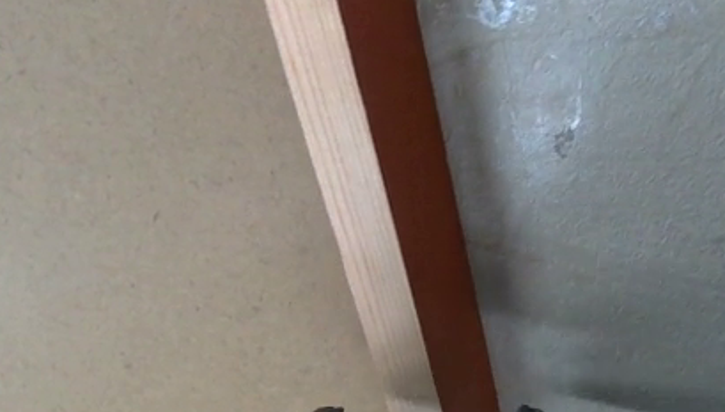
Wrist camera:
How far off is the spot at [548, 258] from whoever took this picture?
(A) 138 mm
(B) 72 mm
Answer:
A
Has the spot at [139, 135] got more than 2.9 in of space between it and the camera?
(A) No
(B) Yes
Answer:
B
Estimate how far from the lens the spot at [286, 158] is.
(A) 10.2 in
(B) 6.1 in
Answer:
B
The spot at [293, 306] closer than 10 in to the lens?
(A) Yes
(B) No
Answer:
A
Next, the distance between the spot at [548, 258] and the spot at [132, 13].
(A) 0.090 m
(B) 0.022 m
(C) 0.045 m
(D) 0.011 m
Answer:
A
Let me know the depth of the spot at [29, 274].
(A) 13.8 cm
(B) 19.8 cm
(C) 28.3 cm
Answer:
B
